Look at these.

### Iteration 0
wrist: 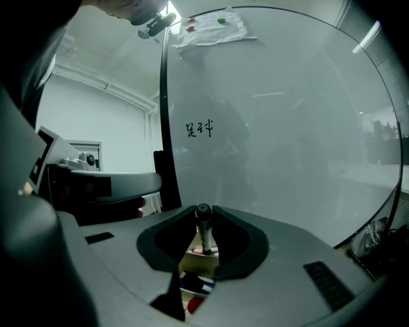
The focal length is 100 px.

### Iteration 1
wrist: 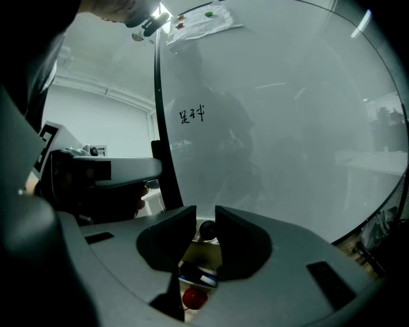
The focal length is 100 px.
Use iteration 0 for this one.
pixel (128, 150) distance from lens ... 177.5 centimetres
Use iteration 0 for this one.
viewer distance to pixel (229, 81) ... 13.7 centimetres
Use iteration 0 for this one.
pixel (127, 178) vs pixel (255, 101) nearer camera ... Pixel (127, 178)
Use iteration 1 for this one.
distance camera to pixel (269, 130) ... 11.8 centimetres
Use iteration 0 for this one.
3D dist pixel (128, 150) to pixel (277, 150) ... 242.1 centimetres
